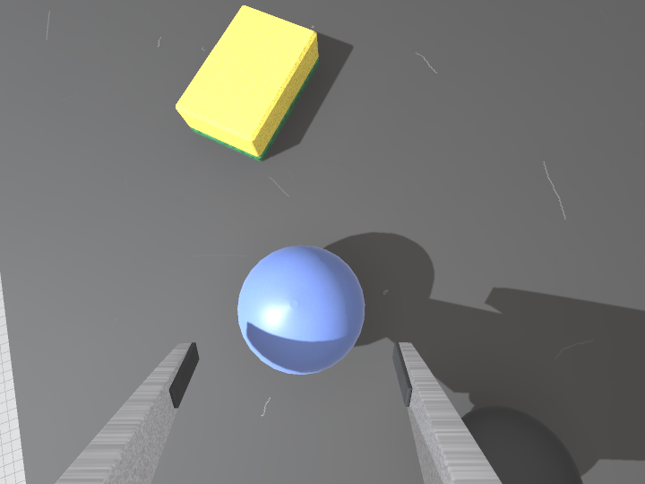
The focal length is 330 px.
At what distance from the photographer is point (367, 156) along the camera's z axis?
0.757ft

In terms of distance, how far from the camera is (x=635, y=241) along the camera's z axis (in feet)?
0.682

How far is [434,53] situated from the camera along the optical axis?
0.248 m

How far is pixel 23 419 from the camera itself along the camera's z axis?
0.658 feet

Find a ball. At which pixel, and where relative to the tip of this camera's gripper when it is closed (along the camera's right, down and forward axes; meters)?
(301, 309), offset (0.002, -0.015, 0.009)

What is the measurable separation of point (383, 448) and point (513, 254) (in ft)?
0.468

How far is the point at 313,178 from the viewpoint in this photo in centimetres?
22.9

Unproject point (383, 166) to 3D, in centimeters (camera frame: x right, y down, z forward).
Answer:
(4.3, -5.3, 22.8)

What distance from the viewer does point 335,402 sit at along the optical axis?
194 mm

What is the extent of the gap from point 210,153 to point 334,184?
0.307 feet

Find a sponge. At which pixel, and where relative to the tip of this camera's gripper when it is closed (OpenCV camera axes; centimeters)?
(251, 82), offset (-3.6, -14.9, 8.1)

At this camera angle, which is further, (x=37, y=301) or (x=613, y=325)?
(x=37, y=301)

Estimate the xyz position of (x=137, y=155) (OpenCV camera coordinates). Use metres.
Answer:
(-0.136, -0.063, 0.240)

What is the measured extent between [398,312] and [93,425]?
0.197m

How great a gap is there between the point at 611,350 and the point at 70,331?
335mm

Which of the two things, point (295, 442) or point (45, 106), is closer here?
point (295, 442)

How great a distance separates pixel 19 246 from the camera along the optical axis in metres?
0.228

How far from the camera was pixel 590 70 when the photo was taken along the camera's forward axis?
0.238 meters

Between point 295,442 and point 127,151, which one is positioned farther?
point 127,151
